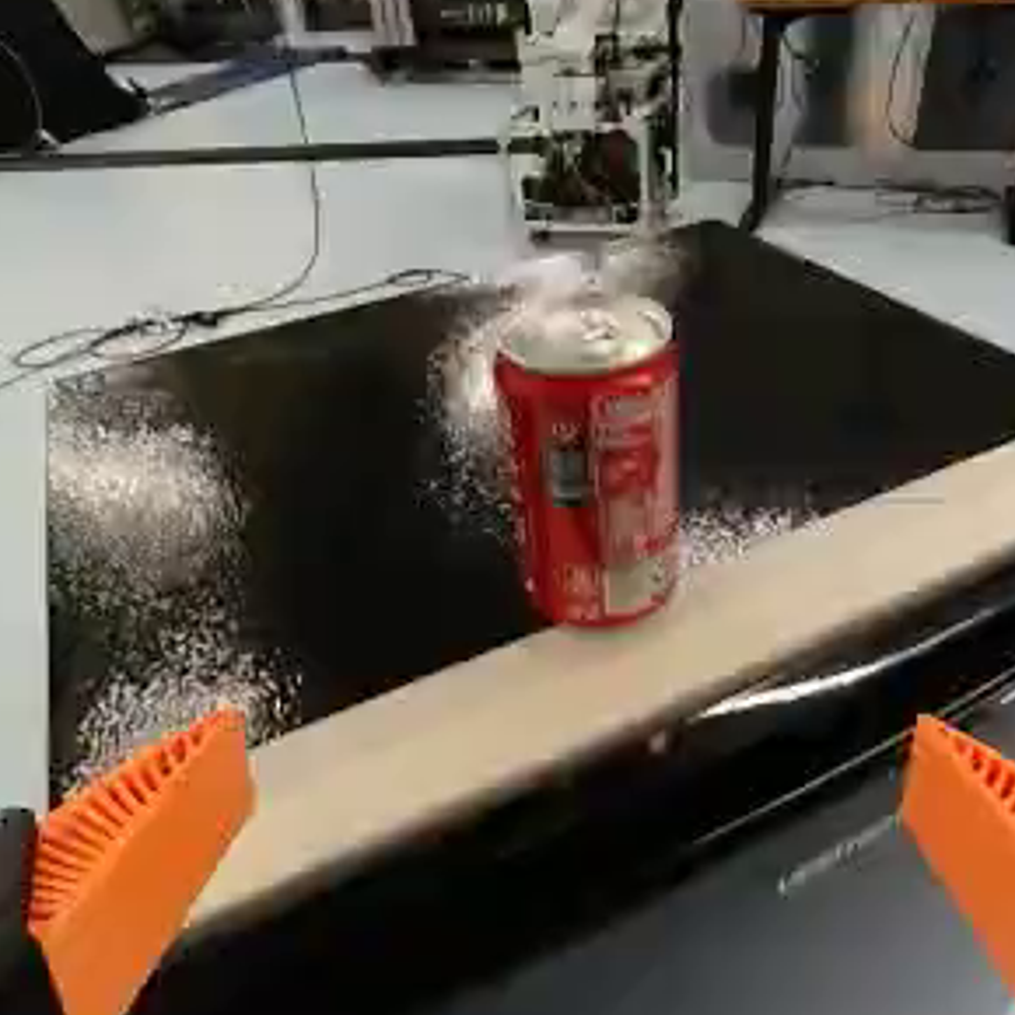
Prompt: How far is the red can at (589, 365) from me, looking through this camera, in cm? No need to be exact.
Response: 24 centimeters from the camera.

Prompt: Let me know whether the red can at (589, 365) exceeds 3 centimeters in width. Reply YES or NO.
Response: YES.

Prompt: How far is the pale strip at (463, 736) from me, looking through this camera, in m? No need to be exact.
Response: Roughly 0.27 meters.

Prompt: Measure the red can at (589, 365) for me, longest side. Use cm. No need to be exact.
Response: I'd guess 11 centimeters.

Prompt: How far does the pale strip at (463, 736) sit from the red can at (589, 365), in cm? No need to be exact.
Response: It's about 12 centimeters.

